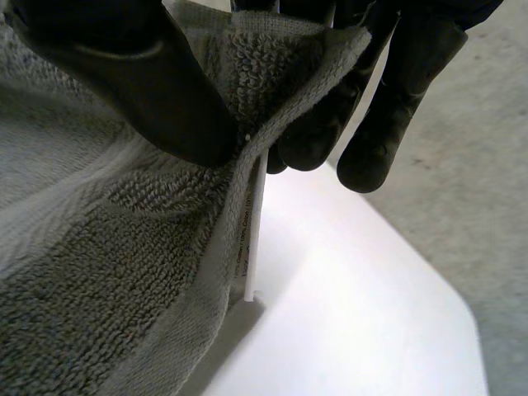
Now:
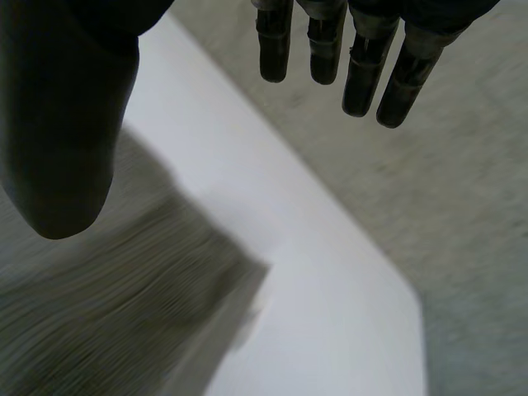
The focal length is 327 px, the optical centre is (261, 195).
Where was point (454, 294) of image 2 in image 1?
[512, 306]
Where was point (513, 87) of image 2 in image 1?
out of view
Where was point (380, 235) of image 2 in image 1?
[419, 238]
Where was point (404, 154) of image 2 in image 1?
[442, 145]
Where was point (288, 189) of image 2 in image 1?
[311, 186]
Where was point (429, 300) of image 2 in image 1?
[481, 313]
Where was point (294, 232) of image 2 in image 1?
[317, 230]
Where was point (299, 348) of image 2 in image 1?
[323, 362]
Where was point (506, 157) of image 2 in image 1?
out of view
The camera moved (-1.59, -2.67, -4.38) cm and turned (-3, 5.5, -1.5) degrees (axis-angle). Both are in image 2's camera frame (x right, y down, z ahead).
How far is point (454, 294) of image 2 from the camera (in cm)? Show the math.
Same point in image 1: (512, 306)
Lens distortion: small
Without the rotation = (512, 306) rotated by (3, -5.5, 1.5) degrees = (460, 286)
Shift in y = 286 - 294 = -8 px, too small to triangulate
Depth ≈ 59.7 cm
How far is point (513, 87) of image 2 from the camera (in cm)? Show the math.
Same point in image 1: out of view, so can't triangulate
Depth ≈ 47.9 cm
